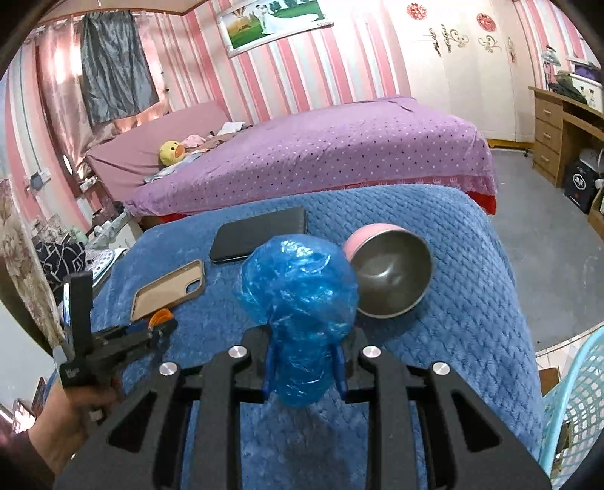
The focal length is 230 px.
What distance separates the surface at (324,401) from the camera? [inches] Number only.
5.9

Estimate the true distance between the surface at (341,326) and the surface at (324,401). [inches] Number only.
4.2

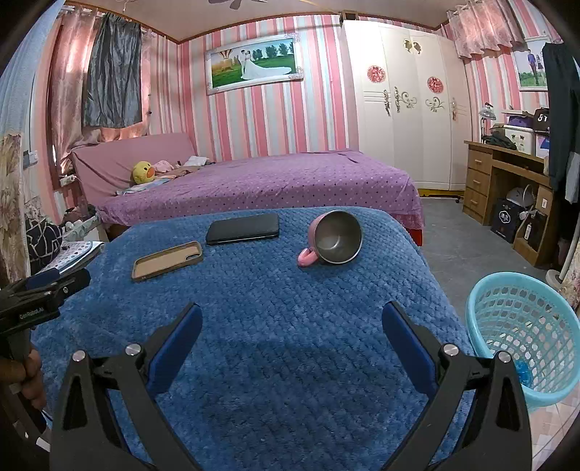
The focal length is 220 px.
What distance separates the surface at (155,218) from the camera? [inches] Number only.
45.6

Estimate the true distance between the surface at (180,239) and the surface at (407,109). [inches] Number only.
99.1

